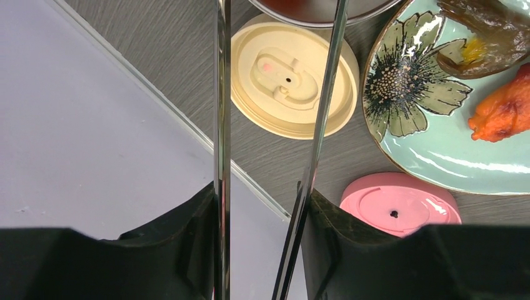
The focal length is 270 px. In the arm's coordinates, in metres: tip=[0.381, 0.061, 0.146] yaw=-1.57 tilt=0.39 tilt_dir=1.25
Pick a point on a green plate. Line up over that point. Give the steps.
Green plate: at (420, 102)
Where the gripper would land: (311, 86)
Offset right in the image ≈ 0.085 m
Offset up in the image ≈ 0.000 m
Image right, in the arm's axes = (cos(yaw), sin(yaw)) = (cos(-1.57), sin(-1.57)) = (0.001, -1.000)
Image up, in the arm's axes = (-sin(yaw), cos(yaw)) = (1.000, 0.001)
Move = offset right × image right + offset up × image up = 0.085 × (0.001, -1.000) + 0.000 × (1.000, 0.001) = (0.000, -0.085) m
Goal = tip + move = (0.381, 0.061) + (0.000, -0.085) = (0.381, -0.024) m
Distance to move = √(0.000² + (-0.085)²) = 0.085 m
Already lined up (within 0.02 m)? 0.085 ≥ 0.02, so no
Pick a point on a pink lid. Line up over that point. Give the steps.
Pink lid: at (389, 199)
Where the gripper would land: (311, 86)
Offset right in the image ≈ 0.100 m
Offset up in the image ≈ -0.130 m
Image right, in the arm's axes = (cos(yaw), sin(yaw)) = (cos(-1.57), sin(-1.57)) = (0.001, -1.000)
Image up, in the arm's axes = (-sin(yaw), cos(yaw)) = (1.000, 0.001)
Move = offset right × image right + offset up × image up = 0.100 × (0.001, -1.000) + (-0.130) × (1.000, 0.001) = (-0.130, -0.100) m
Goal = tip + move = (0.381, 0.061) + (-0.130, -0.100) = (0.251, -0.039) m
Distance to move = √((-0.130)² + (-0.100)²) = 0.164 m
Already lined up (within 0.02 m)? 0.164 ≥ 0.02, so no
